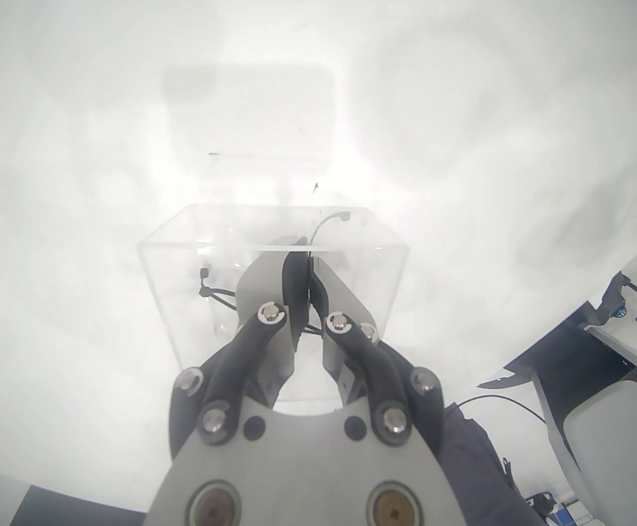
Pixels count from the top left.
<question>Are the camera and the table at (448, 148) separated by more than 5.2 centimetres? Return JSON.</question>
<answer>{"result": true}</answer>
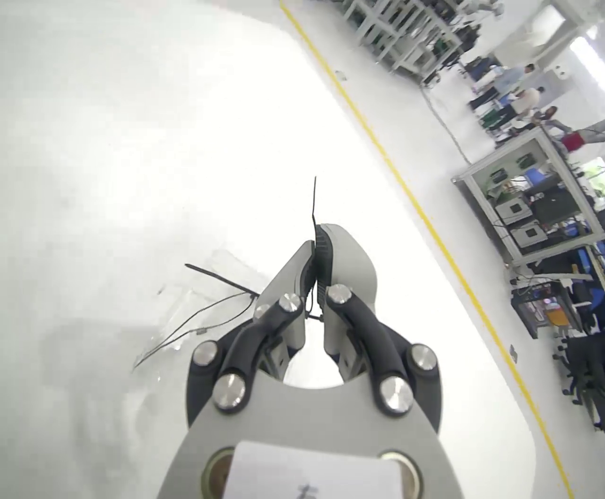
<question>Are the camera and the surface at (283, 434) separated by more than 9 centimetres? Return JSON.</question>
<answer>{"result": false}</answer>
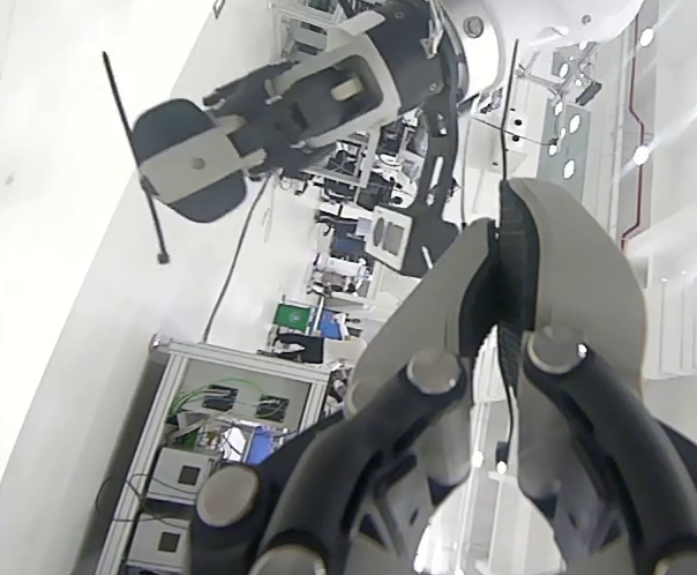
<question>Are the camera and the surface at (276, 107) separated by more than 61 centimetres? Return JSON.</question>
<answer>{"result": false}</answer>
